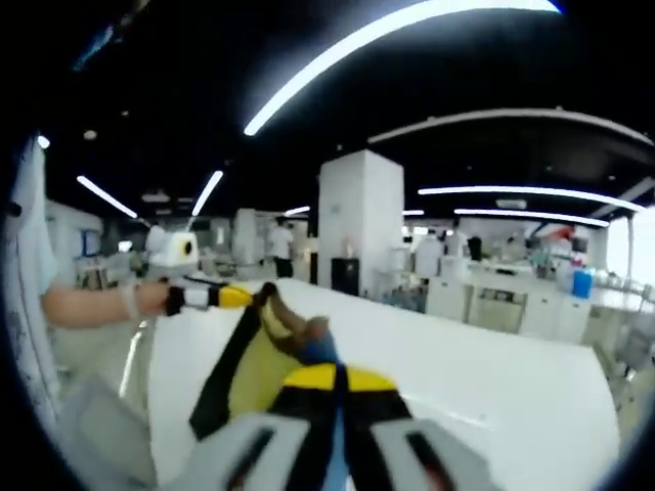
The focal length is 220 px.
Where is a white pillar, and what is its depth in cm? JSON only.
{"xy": [362, 184], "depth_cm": 281.8}
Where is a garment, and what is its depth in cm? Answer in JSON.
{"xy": [428, 250], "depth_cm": 232.4}
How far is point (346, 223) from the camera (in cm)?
305.6
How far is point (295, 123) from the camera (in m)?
2.554
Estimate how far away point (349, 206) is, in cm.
299.9
